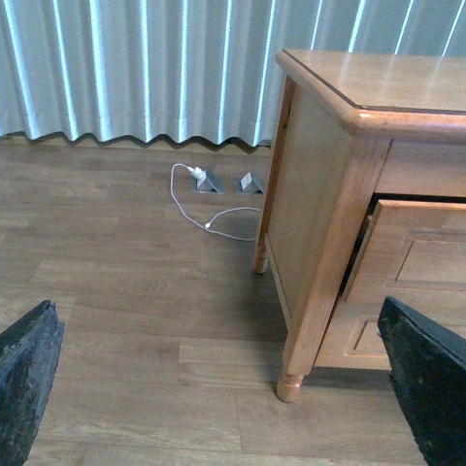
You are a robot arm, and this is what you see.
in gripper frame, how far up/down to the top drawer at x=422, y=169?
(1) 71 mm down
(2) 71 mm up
(1)
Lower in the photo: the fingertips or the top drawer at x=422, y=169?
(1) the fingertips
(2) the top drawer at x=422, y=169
(1)
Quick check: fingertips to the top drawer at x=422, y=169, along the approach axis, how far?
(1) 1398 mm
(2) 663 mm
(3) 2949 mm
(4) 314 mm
(4)
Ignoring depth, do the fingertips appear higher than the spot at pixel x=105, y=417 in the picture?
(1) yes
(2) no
(1)
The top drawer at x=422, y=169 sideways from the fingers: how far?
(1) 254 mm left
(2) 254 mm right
(2)
